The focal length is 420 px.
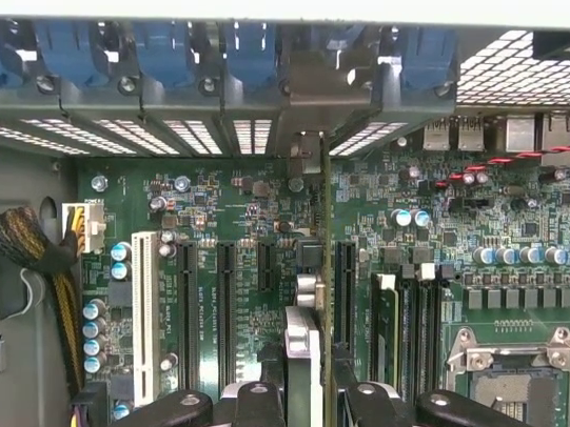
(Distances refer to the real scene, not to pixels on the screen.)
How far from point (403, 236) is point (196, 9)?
0.592 feet

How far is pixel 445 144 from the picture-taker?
20.7 centimetres

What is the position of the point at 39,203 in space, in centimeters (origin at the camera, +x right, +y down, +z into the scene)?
(-11.0, -0.4, 18.4)

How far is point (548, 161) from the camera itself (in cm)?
19.6

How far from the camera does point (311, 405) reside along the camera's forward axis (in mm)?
129

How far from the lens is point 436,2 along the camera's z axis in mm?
67

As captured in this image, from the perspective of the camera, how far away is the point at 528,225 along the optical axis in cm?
22.6

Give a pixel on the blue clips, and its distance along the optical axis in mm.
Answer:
(252, 47), 92 mm

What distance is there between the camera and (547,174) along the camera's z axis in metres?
0.222

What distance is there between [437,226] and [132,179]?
16.3cm

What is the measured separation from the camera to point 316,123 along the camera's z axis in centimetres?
13.1

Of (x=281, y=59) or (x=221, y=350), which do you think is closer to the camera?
(x=281, y=59)

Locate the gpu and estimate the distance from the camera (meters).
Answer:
[306,342], 0.137 meters

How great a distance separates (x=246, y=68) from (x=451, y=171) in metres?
0.160

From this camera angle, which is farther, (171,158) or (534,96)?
(171,158)

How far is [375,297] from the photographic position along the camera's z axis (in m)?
0.214

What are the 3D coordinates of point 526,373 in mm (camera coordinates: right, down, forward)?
(133, 89, 226)

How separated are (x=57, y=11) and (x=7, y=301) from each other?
0.452 ft
